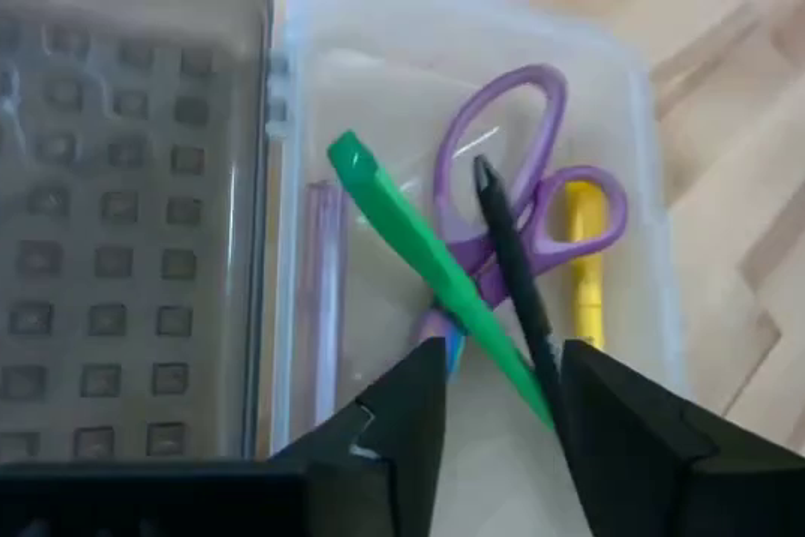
Operator: If the photo is flipped horizontally, on which side of the green marker seen at <399, 224> would the yellow marker seen at <585, 200> appear: right or left?
Robot: Left
Operator: If the yellow marker seen at <585, 200> is to end up where the green marker seen at <399, 224> is now, must it go right or left in the camera view?
Robot: Left
